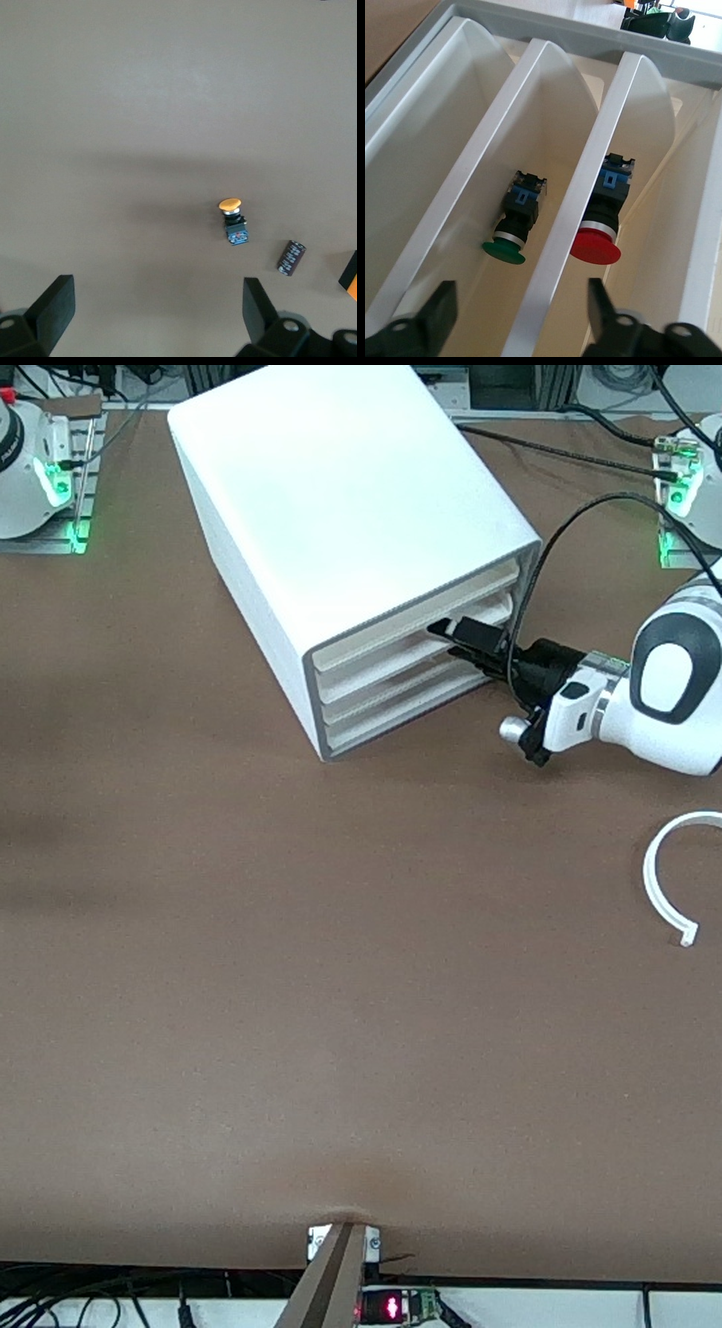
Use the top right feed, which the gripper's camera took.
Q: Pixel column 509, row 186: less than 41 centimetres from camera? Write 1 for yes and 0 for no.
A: 1
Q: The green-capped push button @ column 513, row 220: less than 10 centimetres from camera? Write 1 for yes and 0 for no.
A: 0
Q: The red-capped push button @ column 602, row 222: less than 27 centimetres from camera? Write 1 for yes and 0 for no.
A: 1
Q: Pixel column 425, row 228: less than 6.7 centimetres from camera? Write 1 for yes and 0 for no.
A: 0
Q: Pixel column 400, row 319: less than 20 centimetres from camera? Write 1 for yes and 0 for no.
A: 1
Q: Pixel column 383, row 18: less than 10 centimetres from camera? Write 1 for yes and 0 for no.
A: 0
